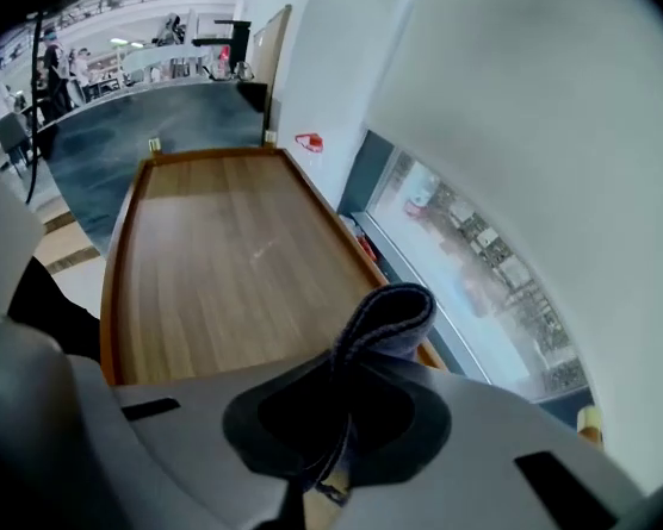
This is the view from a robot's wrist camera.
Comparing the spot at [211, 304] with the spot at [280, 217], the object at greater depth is the spot at [280, 217].
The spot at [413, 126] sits 29.9 centimetres from the camera.
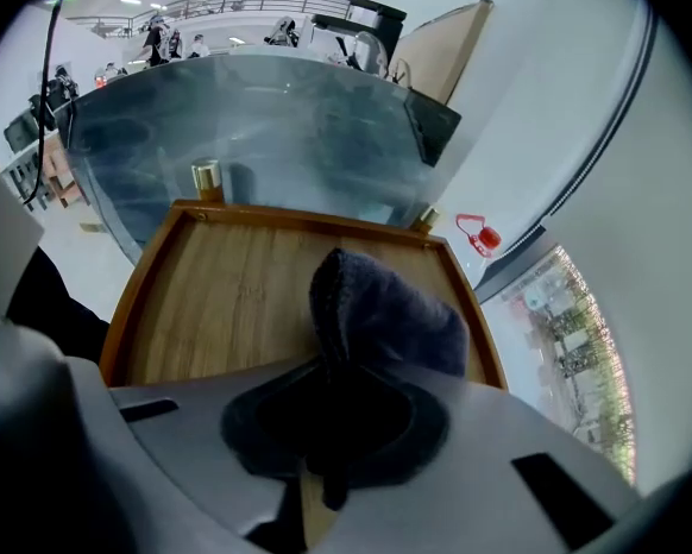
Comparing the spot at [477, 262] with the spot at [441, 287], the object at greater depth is the spot at [477, 262].
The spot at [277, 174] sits 16.8 centimetres from the camera.
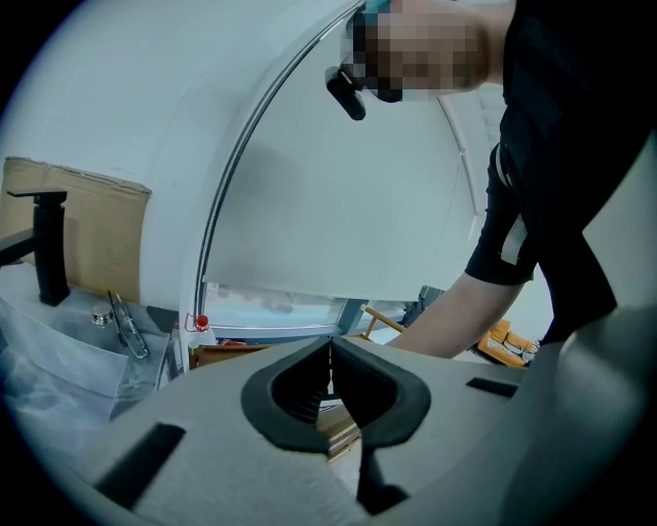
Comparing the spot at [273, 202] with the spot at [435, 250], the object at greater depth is the spot at [435, 250].
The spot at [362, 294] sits 92.5 centimetres from the camera.
